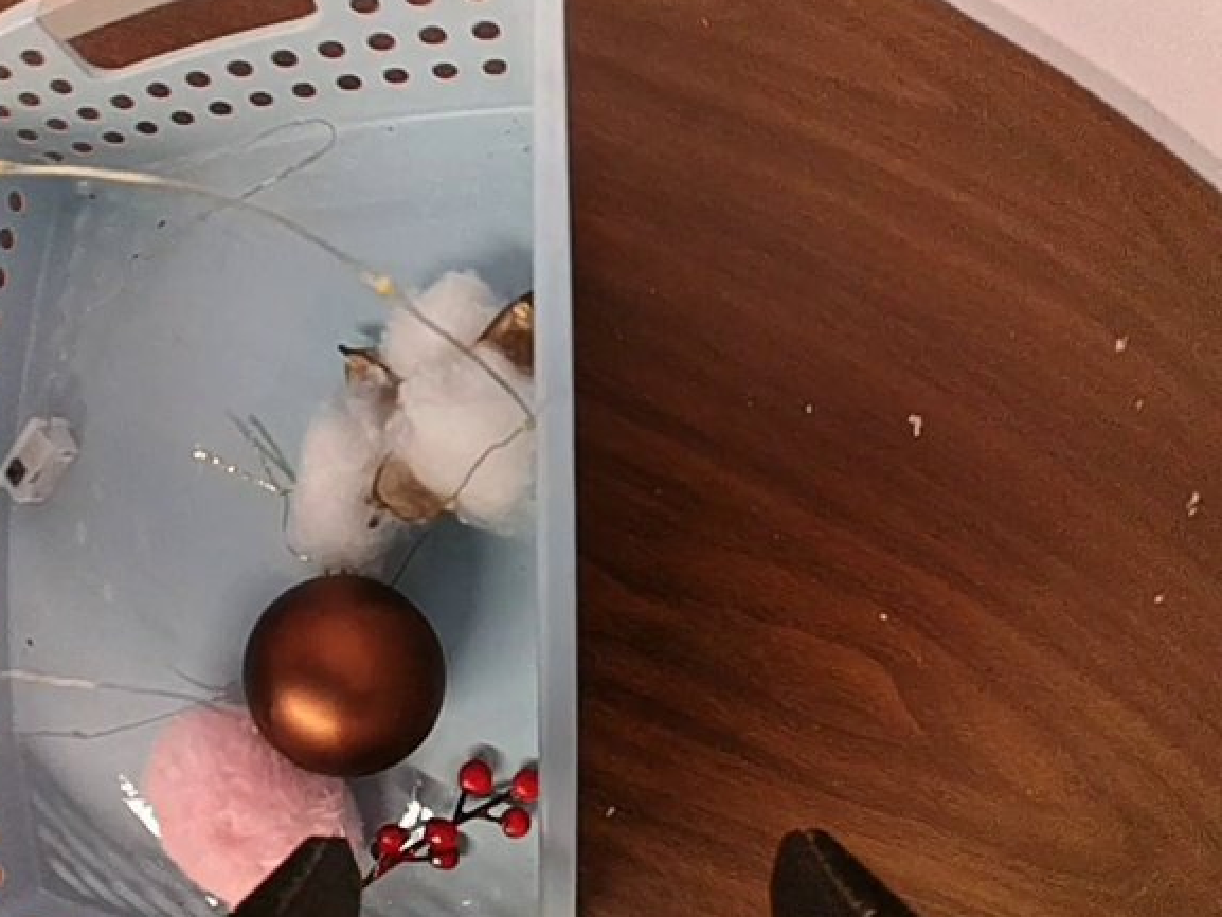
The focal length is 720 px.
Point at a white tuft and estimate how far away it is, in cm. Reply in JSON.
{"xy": [339, 530], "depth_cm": 16.3}
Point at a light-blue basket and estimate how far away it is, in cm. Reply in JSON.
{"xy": [136, 316], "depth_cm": 20.5}
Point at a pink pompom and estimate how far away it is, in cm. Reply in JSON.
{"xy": [236, 805], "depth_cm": 14.4}
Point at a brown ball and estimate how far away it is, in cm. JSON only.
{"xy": [344, 661], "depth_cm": 14.9}
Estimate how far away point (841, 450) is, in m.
0.185
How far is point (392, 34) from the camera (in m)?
0.165
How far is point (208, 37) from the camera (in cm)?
21.8
